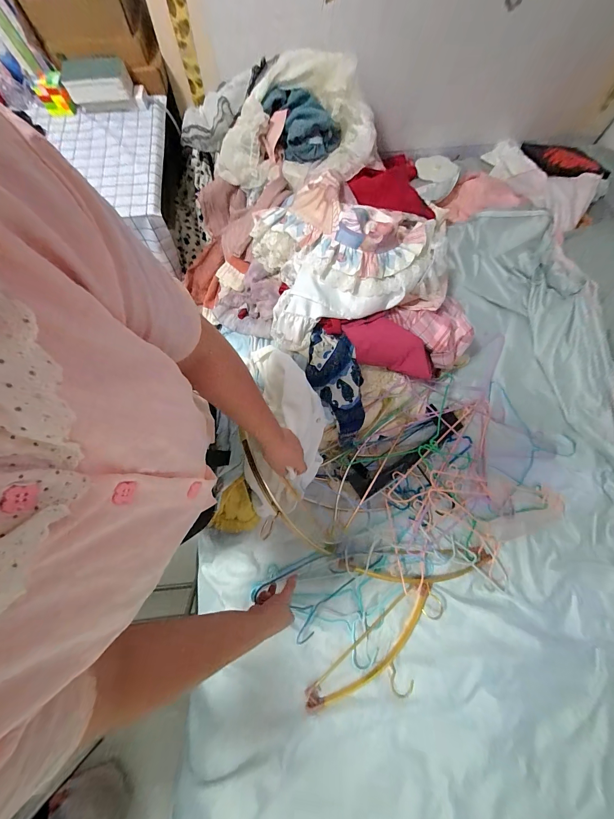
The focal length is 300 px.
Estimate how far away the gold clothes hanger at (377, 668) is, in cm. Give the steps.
Edge pixels: (306, 708), (429, 592)
Physical span: about 37.6 cm
Span in pixels = sqrt((429 - 306)^2 + (708 - 592)^2) = 169 px
Distance from the camera = focal length * physical span / span in pixels = 300 * 37.6 / 169 = 66.7 cm
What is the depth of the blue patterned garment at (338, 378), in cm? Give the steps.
Edge pixels: (318, 326), (351, 443)
Physical span: about 29.8 cm
Span in pixels = sqrt((351 - 318)^2 + (443 - 326)^2) = 122 px
Distance from the camera = focal length * physical span / span in pixels = 300 * 29.8 / 122 = 73.3 cm
